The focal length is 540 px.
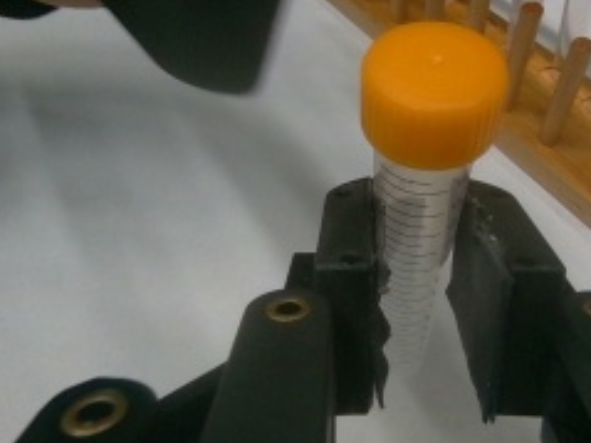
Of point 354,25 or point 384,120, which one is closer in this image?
point 384,120

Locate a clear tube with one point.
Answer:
[414,256]

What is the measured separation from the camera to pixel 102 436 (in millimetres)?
58

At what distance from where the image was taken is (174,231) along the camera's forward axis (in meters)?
0.253

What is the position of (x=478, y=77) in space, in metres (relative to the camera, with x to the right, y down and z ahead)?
(0.021, -0.017, 0.059)

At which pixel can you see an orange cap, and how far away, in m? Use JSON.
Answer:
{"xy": [433, 95], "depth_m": 0.059}

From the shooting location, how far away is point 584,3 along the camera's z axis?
0.761 ft

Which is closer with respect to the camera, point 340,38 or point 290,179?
point 290,179

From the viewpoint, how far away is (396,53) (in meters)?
0.063

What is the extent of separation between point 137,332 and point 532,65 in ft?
0.785

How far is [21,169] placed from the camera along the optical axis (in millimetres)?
284

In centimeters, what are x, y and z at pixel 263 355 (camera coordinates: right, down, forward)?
(-0.3, 1.5, 6.3)

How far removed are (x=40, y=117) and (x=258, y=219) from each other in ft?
0.468

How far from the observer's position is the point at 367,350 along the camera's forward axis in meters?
0.077

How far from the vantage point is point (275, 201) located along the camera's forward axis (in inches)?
10.16

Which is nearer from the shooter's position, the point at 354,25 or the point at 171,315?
the point at 171,315

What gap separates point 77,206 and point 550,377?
23.9cm

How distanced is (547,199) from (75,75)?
0.271 m

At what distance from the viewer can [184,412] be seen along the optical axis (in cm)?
6.8
